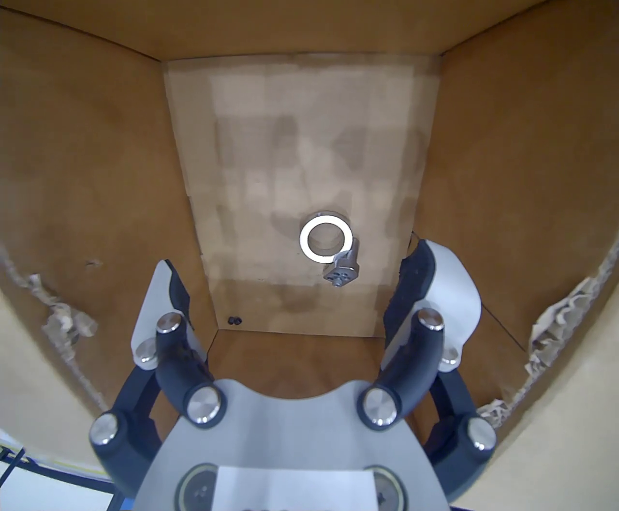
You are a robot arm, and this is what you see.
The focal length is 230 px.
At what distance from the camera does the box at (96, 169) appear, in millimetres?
128 millimetres
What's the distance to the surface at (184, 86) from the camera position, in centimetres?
18.2 centimetres
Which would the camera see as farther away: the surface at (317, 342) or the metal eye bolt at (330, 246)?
the surface at (317, 342)
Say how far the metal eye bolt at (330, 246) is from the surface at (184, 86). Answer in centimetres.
18.9 centimetres
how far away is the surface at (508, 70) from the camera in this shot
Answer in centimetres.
10.0 centimetres
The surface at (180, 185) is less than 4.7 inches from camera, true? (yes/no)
no
